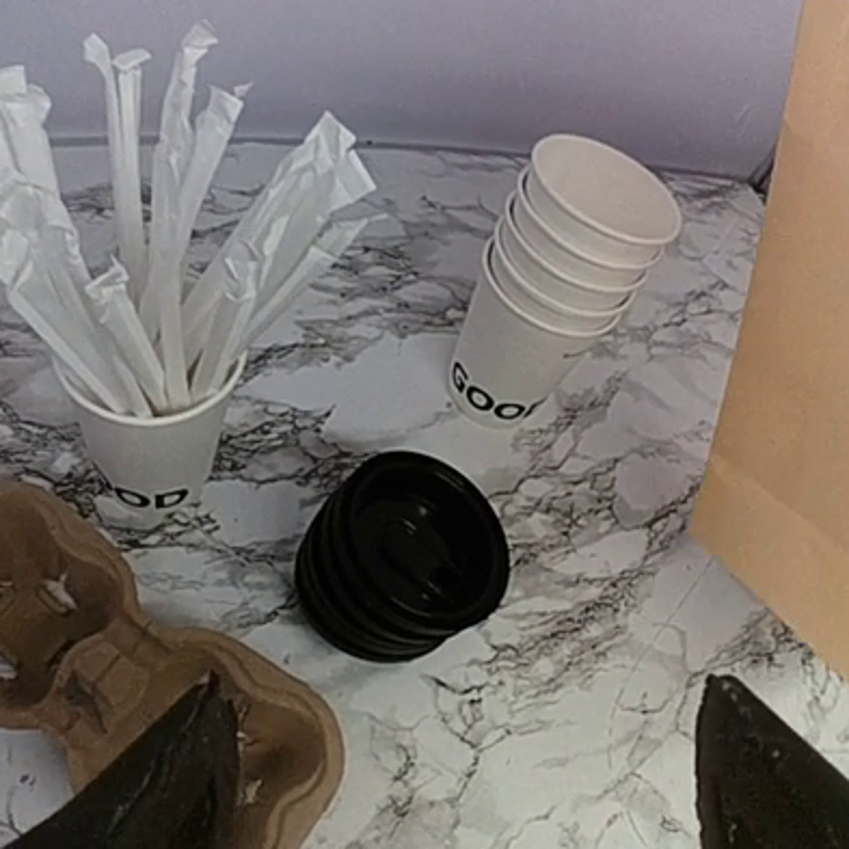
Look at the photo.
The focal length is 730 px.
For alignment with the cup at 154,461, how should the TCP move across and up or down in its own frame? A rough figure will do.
It's 14 cm left and 9 cm down in the gripper's frame.
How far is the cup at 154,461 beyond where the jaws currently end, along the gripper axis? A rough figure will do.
Approx. 19 cm.
